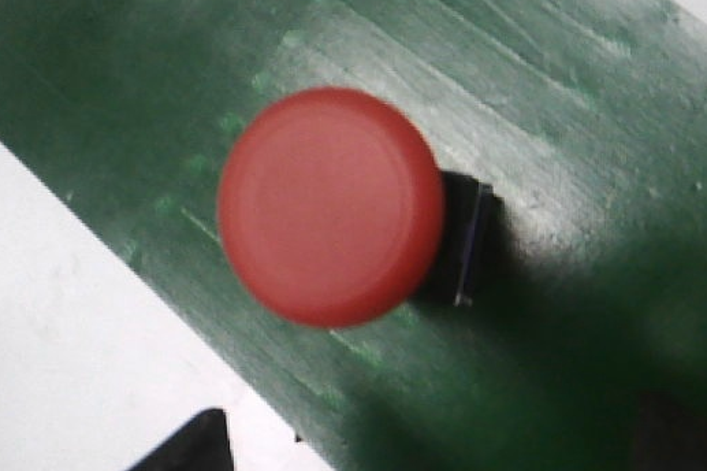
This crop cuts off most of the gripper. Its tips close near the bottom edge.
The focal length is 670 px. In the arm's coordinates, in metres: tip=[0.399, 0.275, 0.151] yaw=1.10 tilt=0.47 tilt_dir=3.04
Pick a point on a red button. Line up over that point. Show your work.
Red button: pixel (331, 189)
Going straight down, the gripper lands at: (483, 408)
Gap right in the image ≈ -0.010 m
Gap up in the image ≈ 0.041 m
Image right, in the arm's axes = (cos(yaw), sin(yaw)) = (cos(1.10), sin(1.10)) = (0.454, 0.891)
Image up, in the arm's axes = (-sin(yaw), cos(yaw)) = (-0.891, 0.454)
Move = gap right · image right + gap up · image up = -0.010 · (0.454, 0.891) + 0.041 · (-0.891, 0.454) = (-0.041, 0.010) m
New position = tip + move = (0.399, 0.275) + (-0.041, 0.010) = (0.358, 0.285) m
Length of the move = √((-0.041)² + 0.010²) = 0.042 m
Already lined up (within 0.02 m)? 0.042 ≥ 0.02, so no
